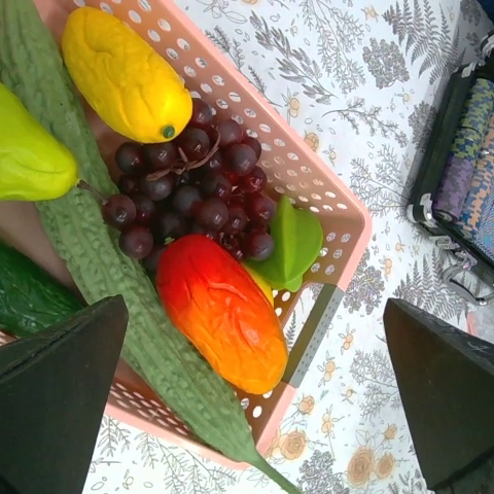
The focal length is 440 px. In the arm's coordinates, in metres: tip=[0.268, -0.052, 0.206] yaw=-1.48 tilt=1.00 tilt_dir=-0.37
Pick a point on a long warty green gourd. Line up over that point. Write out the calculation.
Long warty green gourd: at (119, 278)
Where the gripper would land: (122, 279)
Offset right in the image ≈ -0.002 m
Offset up in the image ≈ 0.000 m
Image right, in the arm's axes = (cos(yaw), sin(yaw)) = (cos(-1.48), sin(-1.48)) = (0.091, -0.996)
Image up, in the arm's axes = (-sin(yaw), cos(yaw)) = (0.996, 0.091)
Move = offset right * image right + offset up * image up = -0.002 * (0.091, -0.996) + 0.000 * (0.996, 0.091) = (0.000, 0.002) m
Target = tip + move = (0.268, -0.052) + (0.000, 0.002) = (0.268, -0.050) m
Length of the move = sqrt(0.000^2 + 0.002^2) = 0.002 m
Lined up before the move (within 0.02 m)? 0.002 < 0.02, so yes
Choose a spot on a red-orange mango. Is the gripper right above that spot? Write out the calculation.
Red-orange mango: at (222, 309)
Where the gripper would land: (122, 279)
Offset right in the image ≈ 0.040 m
Offset up in the image ≈ -0.015 m
Image right, in the arm's axes = (cos(yaw), sin(yaw)) = (cos(-1.48), sin(-1.48)) = (0.091, -0.996)
Image up, in the arm's axes = (-sin(yaw), cos(yaw)) = (0.996, 0.091)
Move = offset right * image right + offset up * image up = 0.040 * (0.091, -0.996) + (-0.015) * (0.996, 0.091) = (-0.011, -0.041) m
Target = tip + move = (0.268, -0.052) + (-0.011, -0.041) = (0.257, -0.093) m
Length of the move = sqrt((-0.011)^2 + (-0.041)^2) = 0.042 m
Lined up (within 0.02 m)? 0.042 >= 0.02, so no
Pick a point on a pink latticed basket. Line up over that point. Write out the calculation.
Pink latticed basket: at (253, 113)
Where the gripper would land: (122, 279)
Offset right in the image ≈ 0.082 m
Offset up in the image ≈ 0.108 m
Image right, in the arm's axes = (cos(yaw), sin(yaw)) = (cos(-1.48), sin(-1.48)) = (0.091, -0.996)
Image up, in the arm's axes = (-sin(yaw), cos(yaw)) = (0.996, 0.091)
Move = offset right * image right + offset up * image up = 0.082 * (0.091, -0.996) + 0.108 * (0.996, 0.091) = (0.115, -0.072) m
Target = tip + move = (0.268, -0.052) + (0.115, -0.072) = (0.383, -0.124) m
Length of the move = sqrt(0.115^2 + (-0.072)^2) = 0.136 m
Lined up before the move (within 0.02 m)? 0.136 >= 0.02, so no
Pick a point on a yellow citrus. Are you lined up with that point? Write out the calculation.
Yellow citrus: at (125, 72)
Where the gripper would land: (122, 279)
Offset right in the image ≈ -0.012 m
Offset up in the image ≈ 0.107 m
Image right, in the arm's axes = (cos(yaw), sin(yaw)) = (cos(-1.48), sin(-1.48)) = (0.091, -0.996)
Image up, in the arm's axes = (-sin(yaw), cos(yaw)) = (0.996, 0.091)
Move = offset right * image right + offset up * image up = -0.012 * (0.091, -0.996) + 0.107 * (0.996, 0.091) = (0.105, 0.022) m
Target = tip + move = (0.268, -0.052) + (0.105, 0.022) = (0.373, -0.030) m
Length of the move = sqrt(0.105^2 + 0.022^2) = 0.107 m
Lined up (within 0.02 m)? 0.107 >= 0.02, so no
